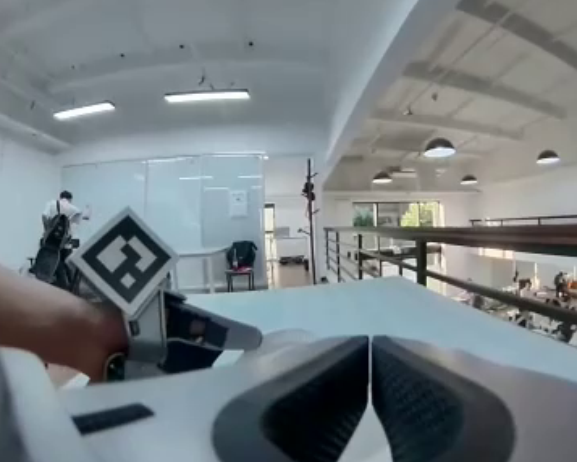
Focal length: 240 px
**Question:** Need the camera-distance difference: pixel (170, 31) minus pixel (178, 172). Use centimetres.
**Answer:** -151 centimeters

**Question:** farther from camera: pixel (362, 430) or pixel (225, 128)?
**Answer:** pixel (225, 128)

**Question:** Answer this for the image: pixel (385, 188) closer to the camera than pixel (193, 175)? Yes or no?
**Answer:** no

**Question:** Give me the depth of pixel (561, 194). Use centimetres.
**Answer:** 319 centimeters

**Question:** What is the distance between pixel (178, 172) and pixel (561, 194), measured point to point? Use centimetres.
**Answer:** 806 centimeters

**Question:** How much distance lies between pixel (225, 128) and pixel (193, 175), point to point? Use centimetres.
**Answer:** 101 centimeters

